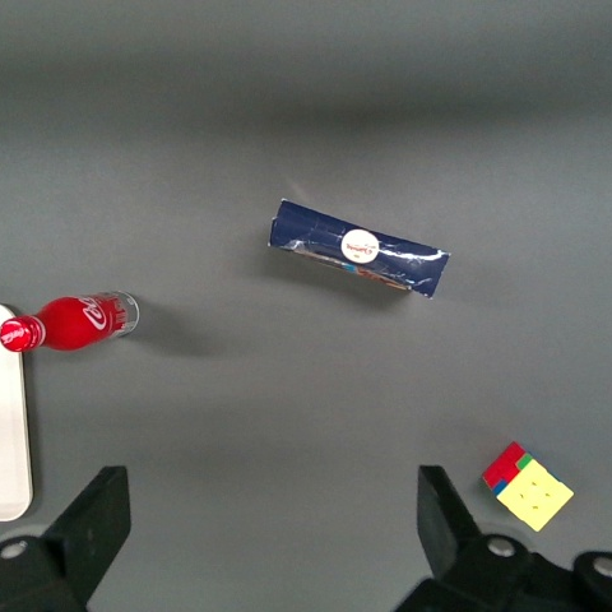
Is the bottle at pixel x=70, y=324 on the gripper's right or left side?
left
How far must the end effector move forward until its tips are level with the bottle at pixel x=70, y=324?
29.3 cm
